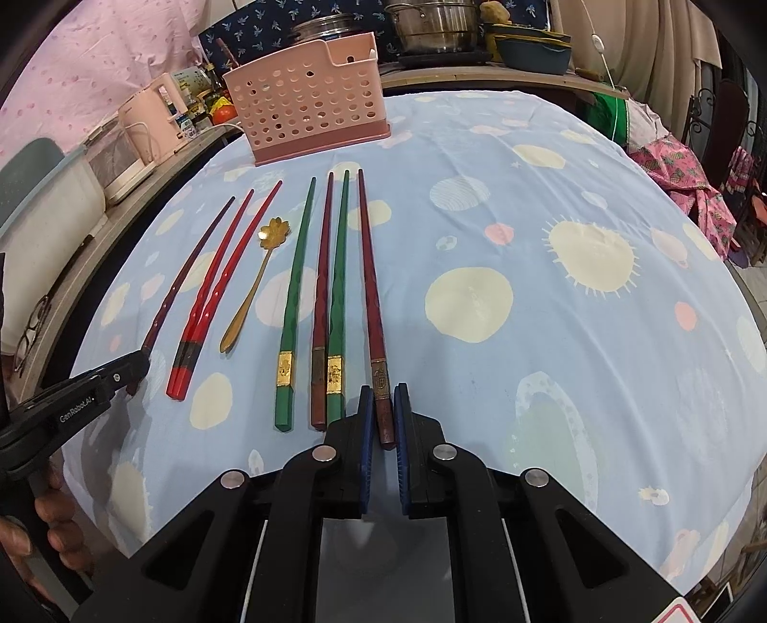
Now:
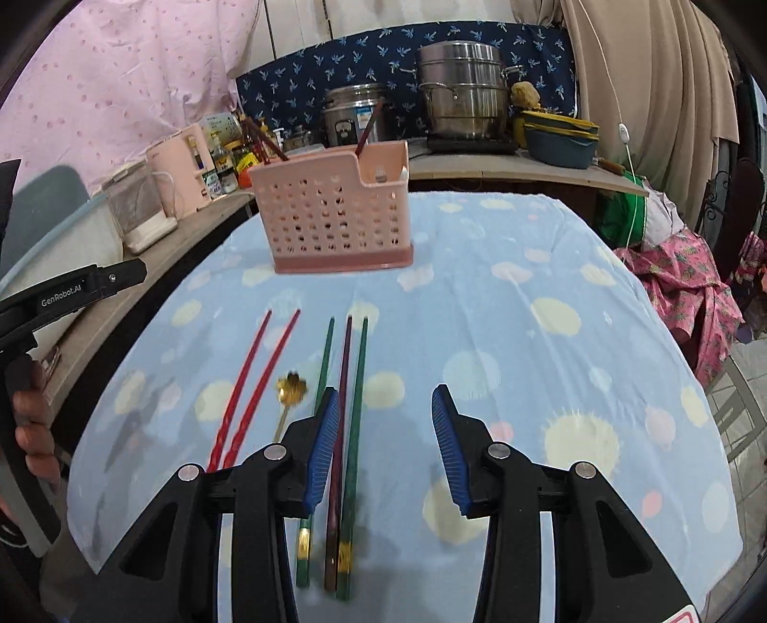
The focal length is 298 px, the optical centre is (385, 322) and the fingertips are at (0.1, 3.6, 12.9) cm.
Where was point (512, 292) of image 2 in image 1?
[492, 140]
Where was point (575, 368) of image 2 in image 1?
[566, 189]
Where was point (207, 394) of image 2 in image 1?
[187, 270]
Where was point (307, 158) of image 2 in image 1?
[279, 51]
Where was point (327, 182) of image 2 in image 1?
[299, 69]
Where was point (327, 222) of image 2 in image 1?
[302, 106]
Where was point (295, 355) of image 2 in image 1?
[277, 212]
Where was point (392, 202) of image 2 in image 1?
[364, 78]
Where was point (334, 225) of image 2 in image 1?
[309, 107]
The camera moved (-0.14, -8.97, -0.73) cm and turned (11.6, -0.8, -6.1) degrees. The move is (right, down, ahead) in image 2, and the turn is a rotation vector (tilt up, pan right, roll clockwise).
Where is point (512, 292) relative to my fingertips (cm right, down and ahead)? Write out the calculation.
In image 1: (492, 140)
Lens distortion: too large to triangulate
Depth by eye ≈ 29.2 cm
Right of the camera ≈ 13.3 cm
Down from the camera ≈ -3.1 cm
Offset = (right, down, depth) - fingertips = (13.3, -3.1, 29.2) - (0.1, 3.6, 12.9) = (13.2, -6.7, 16.3) cm
Between the fingers? no
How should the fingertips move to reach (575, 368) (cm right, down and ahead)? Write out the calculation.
In image 1: (566, 189)
Lens distortion: too large to triangulate
Depth by eye ≈ 21.2 cm
Right of the camera ≈ 16.0 cm
Down from the camera ≈ 3.9 cm
Offset = (right, down, depth) - fingertips = (16.0, 3.9, 21.2) - (0.1, 3.6, 12.9) = (15.9, 0.3, 8.3) cm
Between the fingers? no
